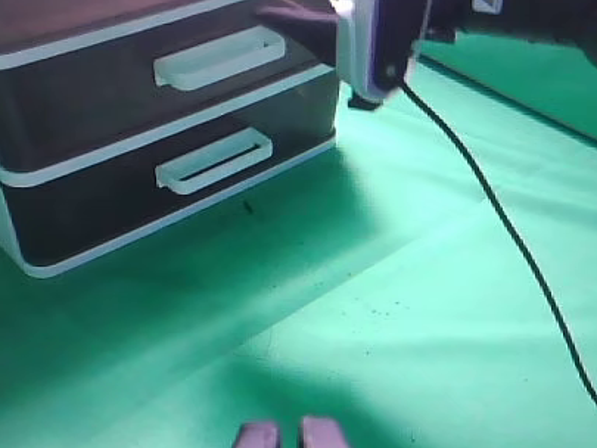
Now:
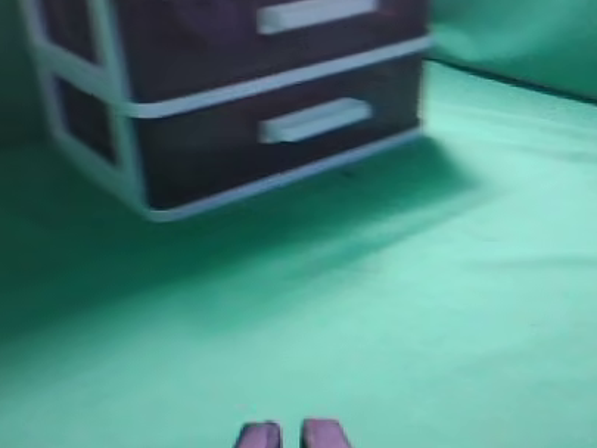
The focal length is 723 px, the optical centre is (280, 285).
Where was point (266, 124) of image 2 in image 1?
[159, 168]
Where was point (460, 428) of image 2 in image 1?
out of view
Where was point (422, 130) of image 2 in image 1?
[334, 141]
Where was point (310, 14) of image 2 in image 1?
[206, 61]
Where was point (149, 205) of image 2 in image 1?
[28, 263]
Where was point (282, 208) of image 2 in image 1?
[175, 259]
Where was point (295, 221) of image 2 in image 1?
[188, 281]
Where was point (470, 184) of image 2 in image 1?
[373, 230]
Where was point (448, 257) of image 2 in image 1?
[339, 341]
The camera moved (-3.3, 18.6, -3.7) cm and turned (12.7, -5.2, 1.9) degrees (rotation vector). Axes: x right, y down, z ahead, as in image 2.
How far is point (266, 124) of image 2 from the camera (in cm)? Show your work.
Match in image 1: (159, 168)
Lens distortion: small
Without the rotation = (159, 168) rotated by (-12.7, 5.2, -1.9) degrees = (226, 333)
Shift in y = 333 - 124 = 209 px
Pixels from centre = 333 - 285 = 48 px
Depth = (focal length × move down - pixels from centre × move ahead) / shift = (723 × 18.6 - 48 × (-3.7)) / 209 = (13447.8 - (-177.6)) / 209 = 13625.4 / 209 = 65.2 cm
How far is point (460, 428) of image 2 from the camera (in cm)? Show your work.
Match in image 1: out of view, so can't triangulate
Depth by eye ≈ 41.4 cm
